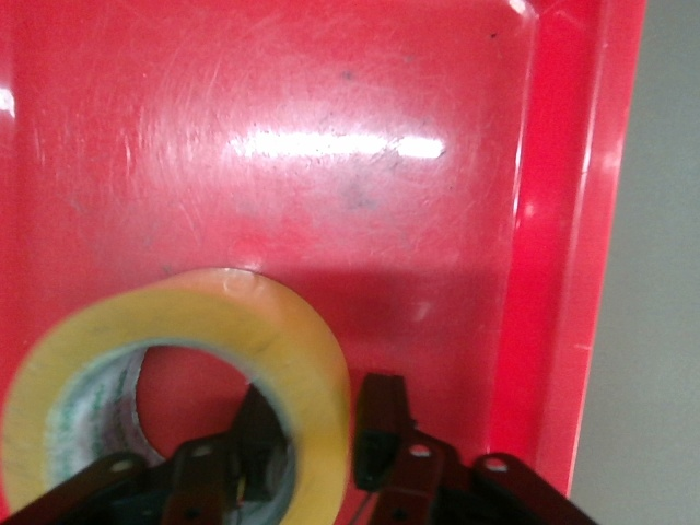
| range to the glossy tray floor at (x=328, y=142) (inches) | 6.5 |
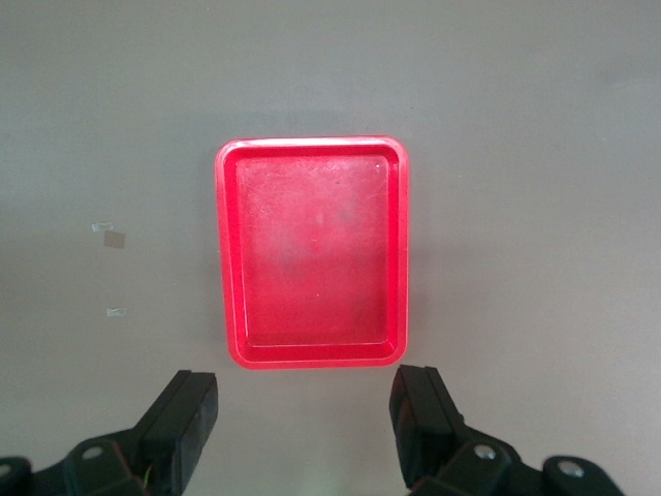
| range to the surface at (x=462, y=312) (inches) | 24.0 |
